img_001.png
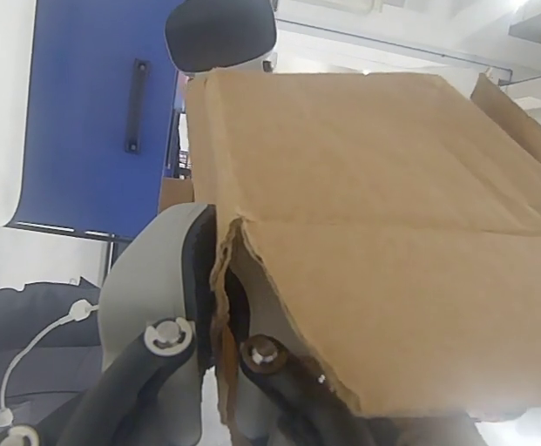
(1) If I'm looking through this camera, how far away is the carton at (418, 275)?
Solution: 10 centimetres
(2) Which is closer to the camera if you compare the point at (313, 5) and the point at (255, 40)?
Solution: The point at (255, 40)
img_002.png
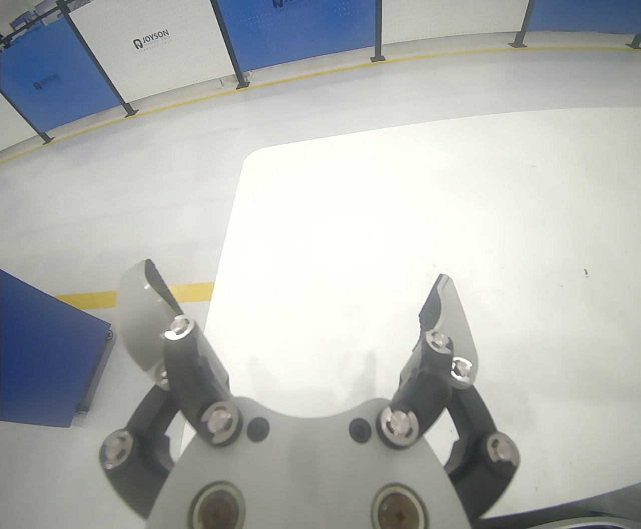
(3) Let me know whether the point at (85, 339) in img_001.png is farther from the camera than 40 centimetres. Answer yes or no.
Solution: Yes
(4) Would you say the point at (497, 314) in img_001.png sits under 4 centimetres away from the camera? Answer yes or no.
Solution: No
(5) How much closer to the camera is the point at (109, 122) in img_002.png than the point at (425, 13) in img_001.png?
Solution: 338 centimetres
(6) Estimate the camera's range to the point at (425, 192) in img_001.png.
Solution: 12 centimetres
